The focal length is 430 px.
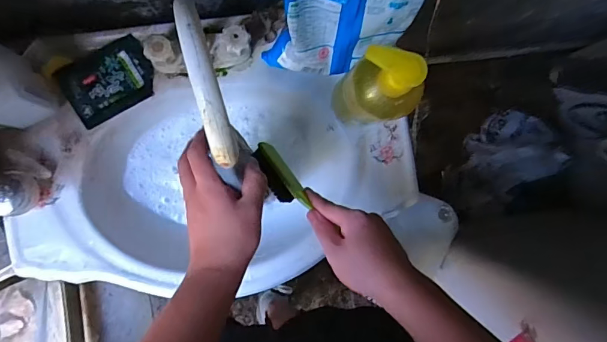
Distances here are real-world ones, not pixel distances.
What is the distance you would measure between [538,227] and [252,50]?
1277 mm

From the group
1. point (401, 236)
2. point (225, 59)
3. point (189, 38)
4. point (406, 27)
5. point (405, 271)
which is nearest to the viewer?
point (189, 38)

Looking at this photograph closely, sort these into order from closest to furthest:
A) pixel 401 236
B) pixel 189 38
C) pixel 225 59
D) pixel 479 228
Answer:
pixel 189 38
pixel 225 59
pixel 401 236
pixel 479 228

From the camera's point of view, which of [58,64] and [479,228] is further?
[479,228]

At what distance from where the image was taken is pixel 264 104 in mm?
704

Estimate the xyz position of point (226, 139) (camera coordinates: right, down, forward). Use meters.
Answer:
(-0.073, -0.030, 0.404)

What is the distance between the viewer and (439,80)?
1.276 meters

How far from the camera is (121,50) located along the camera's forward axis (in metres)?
0.598

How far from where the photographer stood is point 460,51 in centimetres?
103.4

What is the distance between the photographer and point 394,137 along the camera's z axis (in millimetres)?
657

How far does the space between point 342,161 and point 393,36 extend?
204 millimetres

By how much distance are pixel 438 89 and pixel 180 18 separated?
1054 mm

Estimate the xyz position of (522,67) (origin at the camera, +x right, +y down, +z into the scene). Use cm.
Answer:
(75.7, -35.9, 144.3)

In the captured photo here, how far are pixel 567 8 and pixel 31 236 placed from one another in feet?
3.524

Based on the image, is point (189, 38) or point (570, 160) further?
point (570, 160)

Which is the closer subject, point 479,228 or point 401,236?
point 401,236

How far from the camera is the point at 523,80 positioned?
1.449 m

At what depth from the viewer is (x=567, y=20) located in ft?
3.191

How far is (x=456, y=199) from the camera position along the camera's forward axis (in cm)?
146.2

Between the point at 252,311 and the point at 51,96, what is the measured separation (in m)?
0.931

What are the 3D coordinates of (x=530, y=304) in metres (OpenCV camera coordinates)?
(0.498, 0.291, 0.942)

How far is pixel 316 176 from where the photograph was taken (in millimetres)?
704

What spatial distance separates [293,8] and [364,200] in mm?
303
